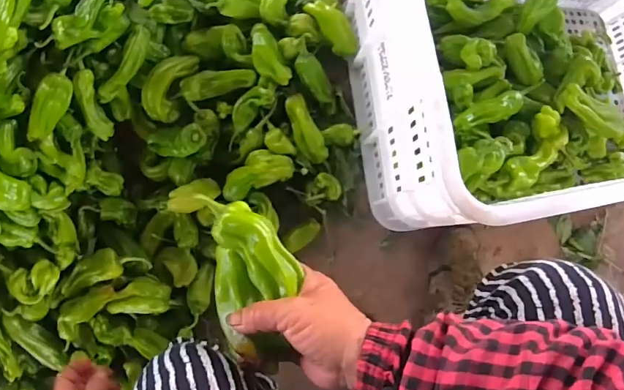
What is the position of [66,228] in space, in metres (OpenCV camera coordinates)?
(-0.379, 0.049, 0.614)

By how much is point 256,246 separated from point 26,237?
1.517 feet

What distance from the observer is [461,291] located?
647 mm

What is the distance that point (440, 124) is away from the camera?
38.5 cm

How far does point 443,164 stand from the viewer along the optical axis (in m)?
0.38

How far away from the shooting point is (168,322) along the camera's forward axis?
2.207ft

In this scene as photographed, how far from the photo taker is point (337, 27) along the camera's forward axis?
658 millimetres

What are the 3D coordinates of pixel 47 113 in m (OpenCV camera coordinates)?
(-0.367, -0.109, 0.533)

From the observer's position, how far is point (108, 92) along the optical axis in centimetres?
58.6

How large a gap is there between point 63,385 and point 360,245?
48.0 centimetres

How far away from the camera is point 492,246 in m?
0.72

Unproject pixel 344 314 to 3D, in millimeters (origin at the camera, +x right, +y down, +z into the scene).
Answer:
(21, 81, 300)

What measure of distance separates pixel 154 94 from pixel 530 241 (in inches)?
26.92

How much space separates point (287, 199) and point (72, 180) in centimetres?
32.8

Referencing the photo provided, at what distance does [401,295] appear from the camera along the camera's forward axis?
0.70 meters

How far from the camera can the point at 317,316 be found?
0.30 meters
